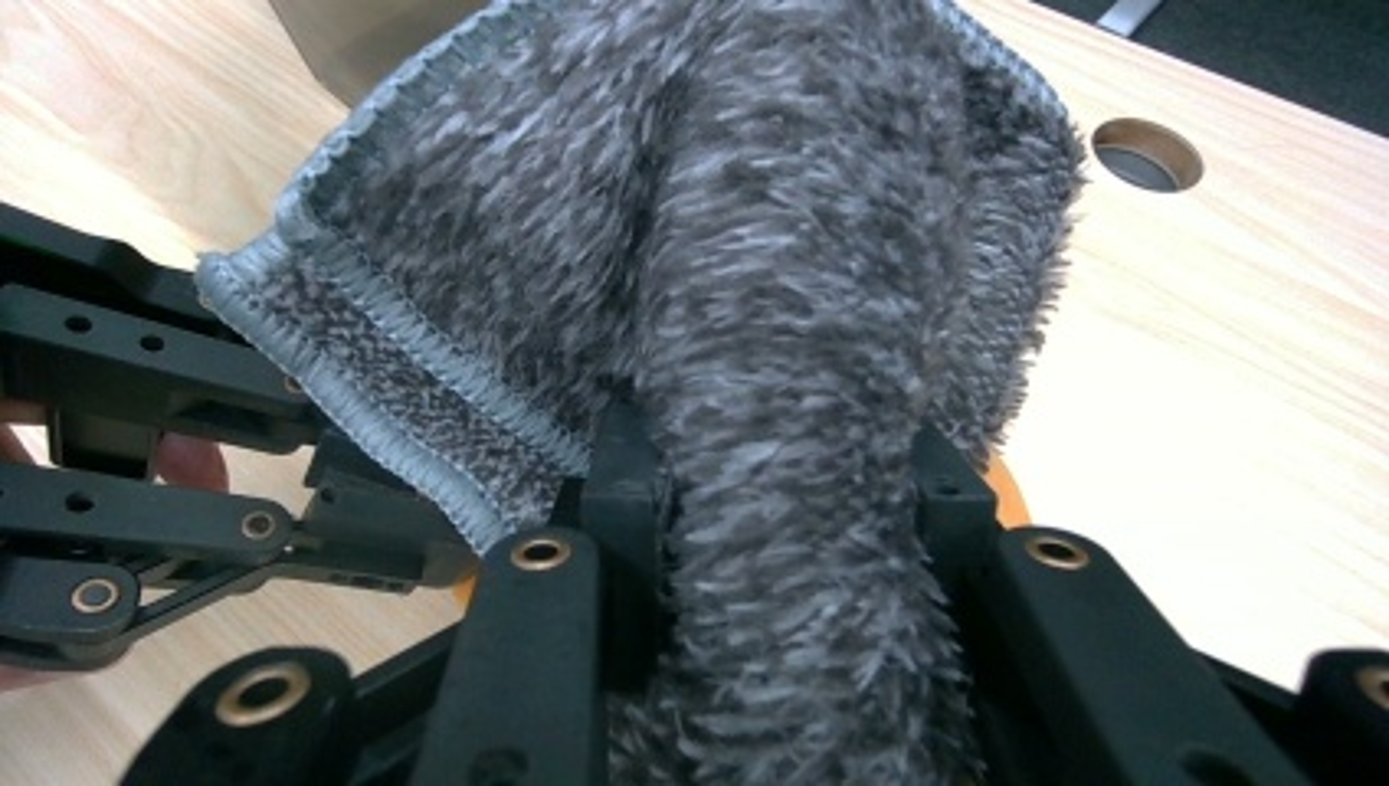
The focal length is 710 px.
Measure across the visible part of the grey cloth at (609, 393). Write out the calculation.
Actual size ≈ 11.1 cm
Edges: (306, 393), (1023, 393)
Apparent size = 1023 - 306 = 717 px
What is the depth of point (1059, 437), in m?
0.248
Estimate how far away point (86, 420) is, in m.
0.137
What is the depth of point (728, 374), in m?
0.079
